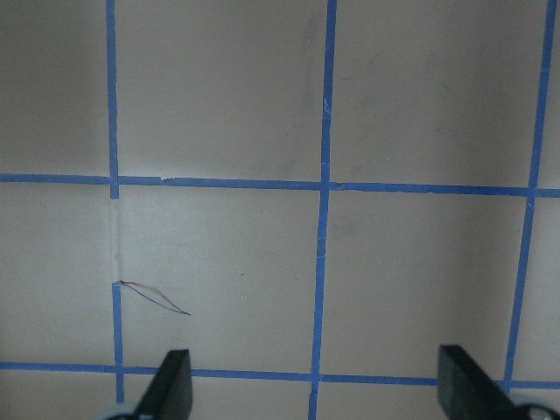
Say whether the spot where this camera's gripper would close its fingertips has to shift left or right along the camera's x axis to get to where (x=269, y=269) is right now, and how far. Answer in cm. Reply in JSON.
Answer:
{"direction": "left", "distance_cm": 2.6}

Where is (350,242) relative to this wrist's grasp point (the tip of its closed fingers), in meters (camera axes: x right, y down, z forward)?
(0.070, -0.019, 0.323)

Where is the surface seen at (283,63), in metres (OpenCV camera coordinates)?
(0.002, -0.163, 0.453)

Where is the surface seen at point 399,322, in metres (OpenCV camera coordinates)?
(0.144, 0.137, 0.497)

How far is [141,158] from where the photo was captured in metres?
0.472

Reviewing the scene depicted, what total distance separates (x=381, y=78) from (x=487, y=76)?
117 mm

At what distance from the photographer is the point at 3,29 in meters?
0.453

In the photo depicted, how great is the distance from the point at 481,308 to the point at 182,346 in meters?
0.370

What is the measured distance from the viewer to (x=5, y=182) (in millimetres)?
480

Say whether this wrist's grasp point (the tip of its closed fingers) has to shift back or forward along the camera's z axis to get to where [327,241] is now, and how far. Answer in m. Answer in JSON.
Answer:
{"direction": "forward", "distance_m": 0.324}

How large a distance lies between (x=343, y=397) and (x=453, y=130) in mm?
351

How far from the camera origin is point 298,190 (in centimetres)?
47.5

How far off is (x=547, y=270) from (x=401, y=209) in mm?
192

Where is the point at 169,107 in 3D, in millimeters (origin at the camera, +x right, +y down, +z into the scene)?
(-128, -117, 463)

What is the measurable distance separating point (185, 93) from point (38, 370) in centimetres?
39.7

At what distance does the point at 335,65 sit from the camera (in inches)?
17.81

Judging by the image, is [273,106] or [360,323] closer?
[273,106]

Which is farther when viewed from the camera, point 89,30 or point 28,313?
point 28,313

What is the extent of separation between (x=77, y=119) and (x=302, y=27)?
275mm

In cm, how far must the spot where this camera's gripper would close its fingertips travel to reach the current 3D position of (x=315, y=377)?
38.3

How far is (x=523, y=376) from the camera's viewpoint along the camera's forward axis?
1.657ft

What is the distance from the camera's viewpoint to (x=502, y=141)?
46.2 centimetres

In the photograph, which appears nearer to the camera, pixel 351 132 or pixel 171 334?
pixel 351 132

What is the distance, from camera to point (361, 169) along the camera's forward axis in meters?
0.470

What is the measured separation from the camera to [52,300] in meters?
0.501
